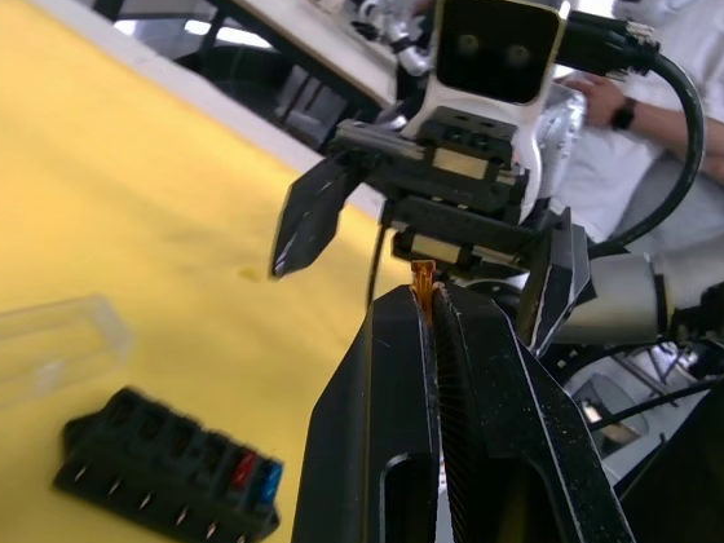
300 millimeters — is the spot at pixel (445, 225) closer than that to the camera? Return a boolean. True
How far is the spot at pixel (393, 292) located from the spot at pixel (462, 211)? Approx. 109 millimeters
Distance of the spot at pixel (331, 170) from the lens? Approx. 197 millimeters
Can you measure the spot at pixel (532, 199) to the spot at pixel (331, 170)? Approx. 75 millimeters
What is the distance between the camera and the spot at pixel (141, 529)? Approx. 204 millimeters
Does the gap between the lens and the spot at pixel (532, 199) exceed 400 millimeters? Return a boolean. False
